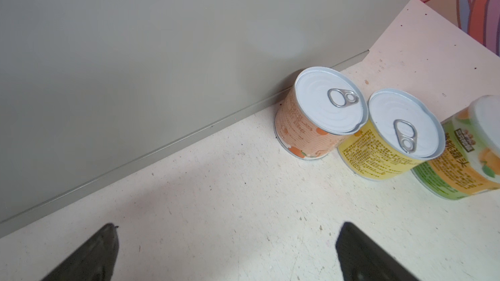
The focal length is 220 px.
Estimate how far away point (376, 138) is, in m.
0.213
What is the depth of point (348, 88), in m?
0.234
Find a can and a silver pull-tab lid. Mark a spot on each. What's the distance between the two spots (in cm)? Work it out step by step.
Can: pixel (322, 112), depth ≈ 21.2 cm
Silver pull-tab lid: pixel (406, 140), depth ≈ 21.1 cm
Gap in the image plane ≈ 8.3 cm
Depth gap = 21.2 − 21.1 = 0.1 cm
Straight-line distance = √(gap in the image plane² + depth gap²) = √(8.3² + 0.1²) = 8.3 cm
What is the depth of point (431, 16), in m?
0.463
